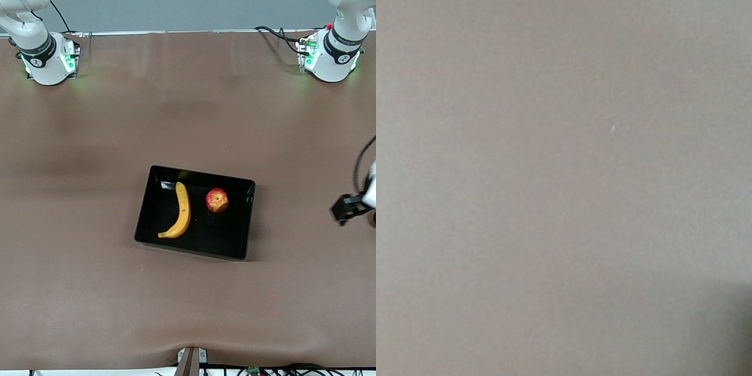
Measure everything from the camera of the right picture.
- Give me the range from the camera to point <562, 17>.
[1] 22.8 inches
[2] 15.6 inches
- [1]
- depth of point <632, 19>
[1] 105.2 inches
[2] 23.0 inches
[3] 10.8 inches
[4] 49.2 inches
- [2]
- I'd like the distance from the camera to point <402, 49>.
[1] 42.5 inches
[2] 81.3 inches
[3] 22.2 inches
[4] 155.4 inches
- [3]
